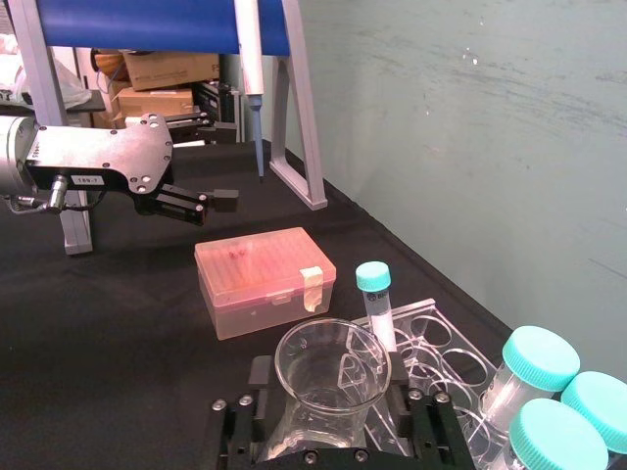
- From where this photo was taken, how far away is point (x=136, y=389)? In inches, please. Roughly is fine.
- ~12 inches
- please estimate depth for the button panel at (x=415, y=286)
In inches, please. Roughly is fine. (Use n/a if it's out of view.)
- n/a
